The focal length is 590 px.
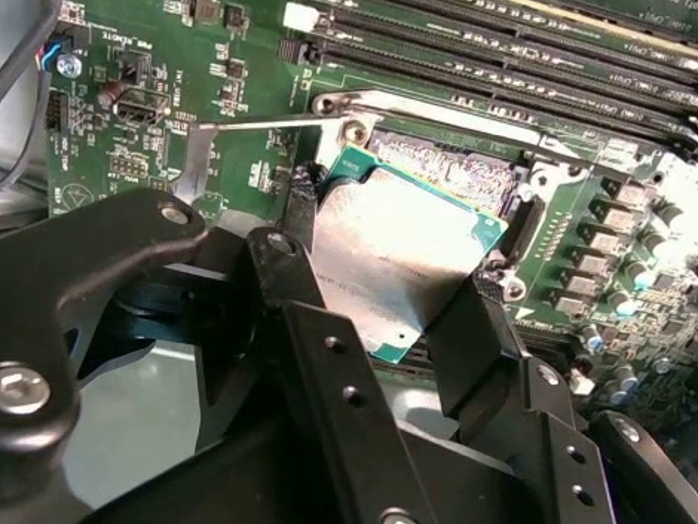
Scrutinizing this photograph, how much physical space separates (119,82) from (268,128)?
0.052m

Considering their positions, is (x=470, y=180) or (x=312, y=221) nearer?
(x=312, y=221)

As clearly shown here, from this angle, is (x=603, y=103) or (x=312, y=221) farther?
(x=603, y=103)

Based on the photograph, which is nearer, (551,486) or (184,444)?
(551,486)

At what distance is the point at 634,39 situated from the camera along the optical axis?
0.626 ft

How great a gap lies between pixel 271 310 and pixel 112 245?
0.088 ft

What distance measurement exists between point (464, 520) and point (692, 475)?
21.7 centimetres

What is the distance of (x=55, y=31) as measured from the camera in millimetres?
194

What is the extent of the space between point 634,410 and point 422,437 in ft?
0.777

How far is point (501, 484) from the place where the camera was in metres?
0.087

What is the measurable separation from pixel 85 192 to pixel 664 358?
25.8 cm

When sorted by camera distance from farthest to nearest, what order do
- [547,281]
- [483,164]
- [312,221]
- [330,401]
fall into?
[547,281] → [483,164] → [312,221] → [330,401]

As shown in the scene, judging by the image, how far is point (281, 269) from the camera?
10.9cm

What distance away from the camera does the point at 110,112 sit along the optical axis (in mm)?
208

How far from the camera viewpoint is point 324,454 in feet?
0.227

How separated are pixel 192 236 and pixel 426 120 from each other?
0.123 m

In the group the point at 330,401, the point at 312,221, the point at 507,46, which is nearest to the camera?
the point at 330,401

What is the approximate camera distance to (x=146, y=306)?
10.6cm

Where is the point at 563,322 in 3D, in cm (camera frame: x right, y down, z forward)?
(9.3, 2.7, 25.5)

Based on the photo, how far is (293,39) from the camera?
0.612 feet

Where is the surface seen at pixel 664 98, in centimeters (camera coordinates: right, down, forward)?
(10.8, -5.6, 20.2)

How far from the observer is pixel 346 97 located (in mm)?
203

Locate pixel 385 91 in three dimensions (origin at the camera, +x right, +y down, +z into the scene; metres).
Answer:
(0.012, -0.058, 0.203)
